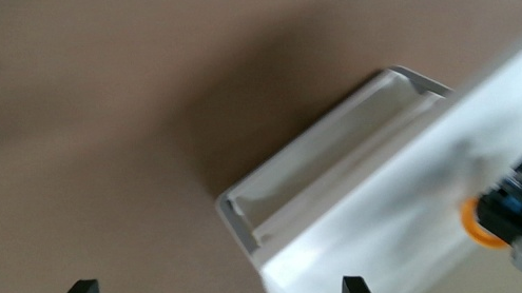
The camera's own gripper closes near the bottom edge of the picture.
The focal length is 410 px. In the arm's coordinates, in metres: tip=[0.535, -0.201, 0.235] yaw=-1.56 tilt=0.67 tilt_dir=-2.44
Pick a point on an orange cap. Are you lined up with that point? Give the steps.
Orange cap: at (471, 227)
Spot straight below the gripper: (106, 66)
Offset right in the picture ≈ 0.246 m
Offset up in the picture ≈ -0.127 m
Picture right, in the arm's axes = (cos(yaw), sin(yaw)) = (cos(-1.56), sin(-1.56)) = (0.011, -1.000)
Picture up, in the arm's axes = (-sin(yaw), cos(yaw)) = (1.000, 0.011)
Move = offset right × picture right + offset up × picture up = 0.246 × (0.011, -1.000) + (-0.127) × (1.000, 0.011) = (-0.124, -0.247) m
New position = tip + move = (0.535, -0.201) + (-0.124, -0.247) = (0.411, -0.448) m
Distance to move = √((-0.124)² + (-0.247)²) = 0.276 m
Lined up (within 0.02 m)? 0.276 ≥ 0.02, so no
